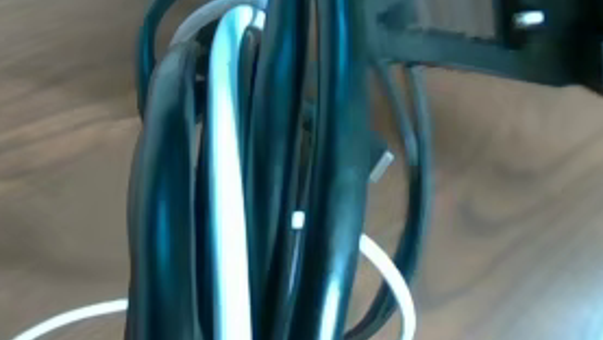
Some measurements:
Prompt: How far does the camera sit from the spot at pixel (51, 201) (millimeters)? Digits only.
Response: 405

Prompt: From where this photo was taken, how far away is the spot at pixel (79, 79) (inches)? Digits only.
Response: 18.3

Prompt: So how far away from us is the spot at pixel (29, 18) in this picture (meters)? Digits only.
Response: 0.472

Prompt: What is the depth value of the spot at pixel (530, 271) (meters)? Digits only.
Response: 0.568

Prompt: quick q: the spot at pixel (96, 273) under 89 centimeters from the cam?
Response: Yes.

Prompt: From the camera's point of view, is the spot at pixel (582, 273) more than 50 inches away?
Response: No.

